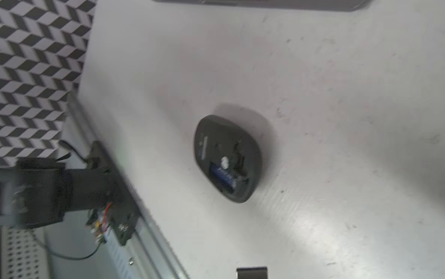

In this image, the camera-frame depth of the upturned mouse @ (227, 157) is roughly 21.3 cm.
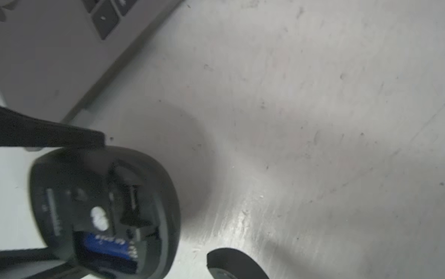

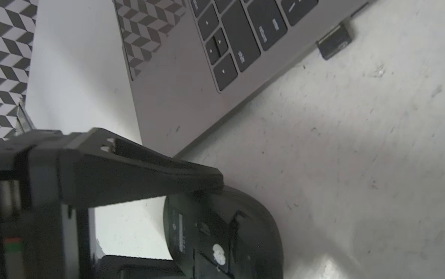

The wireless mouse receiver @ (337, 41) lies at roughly 11.6 cm from the camera.
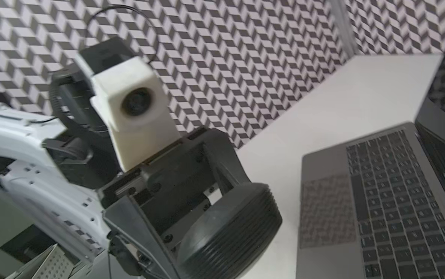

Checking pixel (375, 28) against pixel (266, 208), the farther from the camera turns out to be pixel (375, 28).
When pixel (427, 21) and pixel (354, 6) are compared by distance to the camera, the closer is pixel (427, 21).
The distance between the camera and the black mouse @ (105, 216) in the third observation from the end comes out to 12.7 cm.
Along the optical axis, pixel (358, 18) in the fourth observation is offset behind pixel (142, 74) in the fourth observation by 56.3 cm.
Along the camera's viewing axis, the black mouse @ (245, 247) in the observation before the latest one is 12.4 cm out.
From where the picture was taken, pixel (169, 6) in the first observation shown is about 32.6 cm away.
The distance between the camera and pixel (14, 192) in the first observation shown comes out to 28.9 cm.
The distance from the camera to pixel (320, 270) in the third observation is 12.3 cm.
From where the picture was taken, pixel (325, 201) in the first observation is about 18.3 cm away.
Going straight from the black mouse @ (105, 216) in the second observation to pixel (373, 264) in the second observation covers 12.7 cm.
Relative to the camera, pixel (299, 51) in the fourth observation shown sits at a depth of 76.4 cm.
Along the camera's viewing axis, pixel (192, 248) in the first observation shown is 27.6 cm out.
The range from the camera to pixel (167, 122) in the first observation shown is 31.7 cm.
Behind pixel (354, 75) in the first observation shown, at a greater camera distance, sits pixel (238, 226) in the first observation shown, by 6.0 cm.
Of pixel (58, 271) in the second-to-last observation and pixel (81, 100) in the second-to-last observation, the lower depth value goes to pixel (58, 271) in the second-to-last observation.
